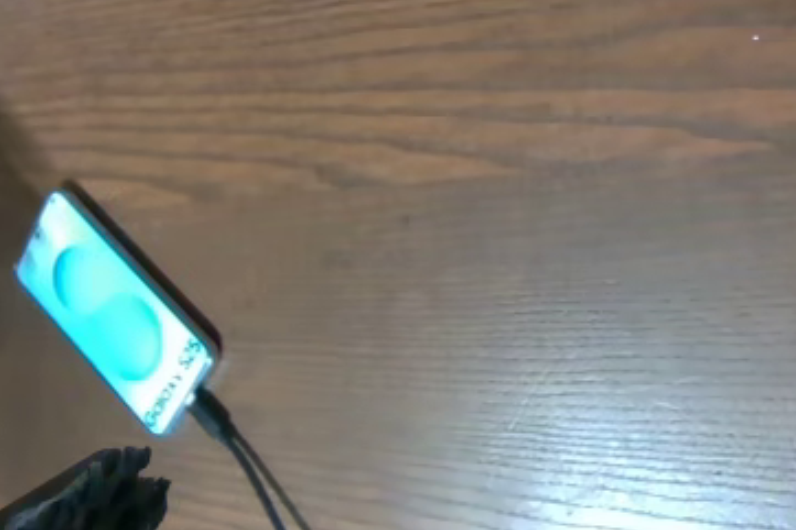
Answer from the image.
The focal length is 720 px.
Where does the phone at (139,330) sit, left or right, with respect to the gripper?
To center on the phone at (139,330), the arm must translate left.
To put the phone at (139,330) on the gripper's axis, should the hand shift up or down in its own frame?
To aim directly at the phone at (139,330), the end effector must shift, in its own frame, down.
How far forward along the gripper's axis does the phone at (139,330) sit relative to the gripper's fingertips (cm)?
The along-axis distance from the fingertips to the phone at (139,330) works out to 25.7 cm.
